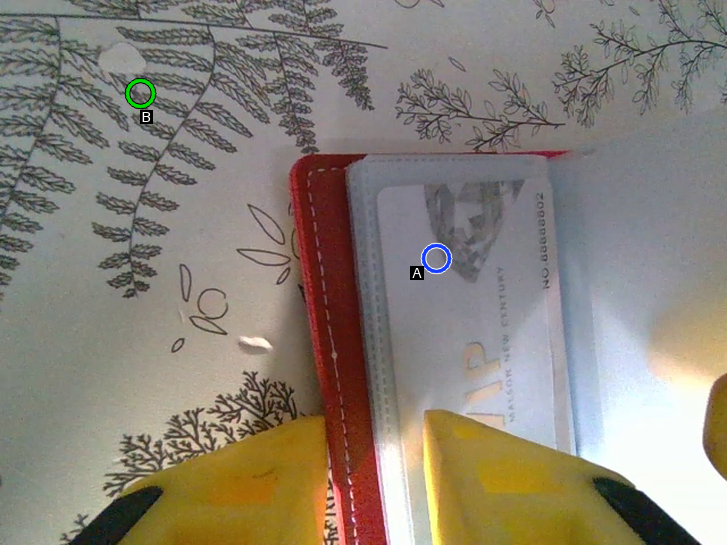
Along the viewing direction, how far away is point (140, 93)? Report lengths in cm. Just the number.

8.0

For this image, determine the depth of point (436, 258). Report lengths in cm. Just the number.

9.4

